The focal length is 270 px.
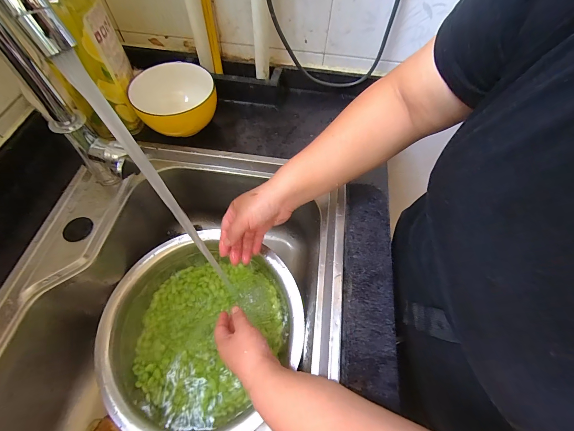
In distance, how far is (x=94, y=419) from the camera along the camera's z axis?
42.7cm

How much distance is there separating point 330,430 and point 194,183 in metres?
0.412

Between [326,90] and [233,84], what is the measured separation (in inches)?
7.07

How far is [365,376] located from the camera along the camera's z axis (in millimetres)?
311

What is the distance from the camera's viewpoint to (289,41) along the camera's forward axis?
1.607ft

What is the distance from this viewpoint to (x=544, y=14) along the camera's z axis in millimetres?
172

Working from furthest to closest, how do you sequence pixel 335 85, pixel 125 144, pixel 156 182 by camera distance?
pixel 335 85, pixel 156 182, pixel 125 144

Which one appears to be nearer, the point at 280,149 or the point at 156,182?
the point at 156,182

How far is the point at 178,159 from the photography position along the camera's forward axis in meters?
0.466

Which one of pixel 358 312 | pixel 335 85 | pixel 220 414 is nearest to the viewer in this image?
pixel 358 312

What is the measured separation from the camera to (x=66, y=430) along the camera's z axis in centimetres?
40.2

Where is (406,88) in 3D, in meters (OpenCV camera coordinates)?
(0.136, -0.144, 0.309)

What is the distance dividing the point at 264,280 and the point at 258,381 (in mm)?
193

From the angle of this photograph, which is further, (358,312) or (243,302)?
(243,302)

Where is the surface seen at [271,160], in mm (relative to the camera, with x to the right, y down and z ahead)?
(-26, -92, 458)

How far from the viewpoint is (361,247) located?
0.389 meters

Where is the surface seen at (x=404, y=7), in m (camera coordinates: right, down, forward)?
(0.185, -0.326, 0.425)

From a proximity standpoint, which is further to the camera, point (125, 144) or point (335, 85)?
point (335, 85)

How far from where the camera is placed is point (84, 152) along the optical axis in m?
0.377

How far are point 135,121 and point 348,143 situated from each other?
0.356 meters

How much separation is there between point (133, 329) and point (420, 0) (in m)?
0.700

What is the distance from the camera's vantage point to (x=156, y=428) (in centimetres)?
35.8

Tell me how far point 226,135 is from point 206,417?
0.439 meters
